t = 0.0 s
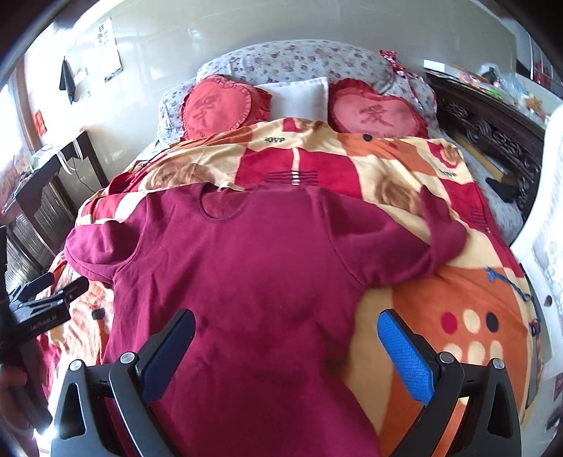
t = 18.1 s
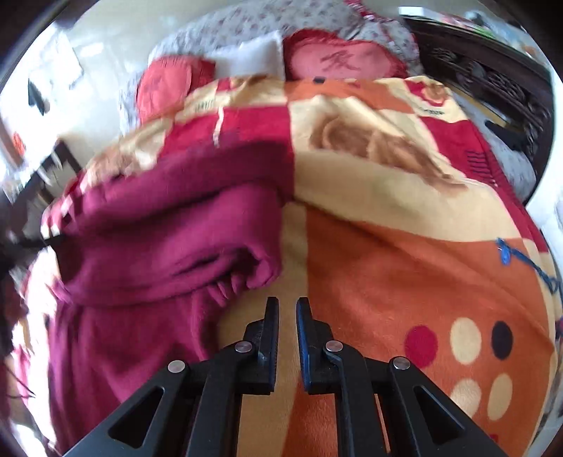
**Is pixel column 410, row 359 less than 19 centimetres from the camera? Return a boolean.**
True

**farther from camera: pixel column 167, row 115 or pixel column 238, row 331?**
Pixel column 167, row 115 is the more distant one.

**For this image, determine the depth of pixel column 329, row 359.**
The camera is 7.3 centimetres from pixel column 329, row 359.

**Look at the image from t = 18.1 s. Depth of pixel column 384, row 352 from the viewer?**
13.3 centimetres.

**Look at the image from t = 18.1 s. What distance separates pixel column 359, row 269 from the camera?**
Roughly 16.5 centimetres.

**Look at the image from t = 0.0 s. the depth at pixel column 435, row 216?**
Roughly 30.6 centimetres from the viewpoint.

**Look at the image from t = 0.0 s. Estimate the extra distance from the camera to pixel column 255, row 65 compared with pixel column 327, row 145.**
About 16.8 centimetres further away.

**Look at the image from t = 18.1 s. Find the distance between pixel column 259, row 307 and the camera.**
The camera is 15.6 centimetres from pixel column 259, row 307.

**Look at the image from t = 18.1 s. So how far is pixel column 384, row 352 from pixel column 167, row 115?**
I'd say 56.9 centimetres.

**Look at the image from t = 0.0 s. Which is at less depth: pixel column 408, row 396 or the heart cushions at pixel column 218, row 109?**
Pretty sure it's pixel column 408, row 396.

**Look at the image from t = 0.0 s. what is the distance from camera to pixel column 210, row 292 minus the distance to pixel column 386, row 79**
-39.3 centimetres, approximately.

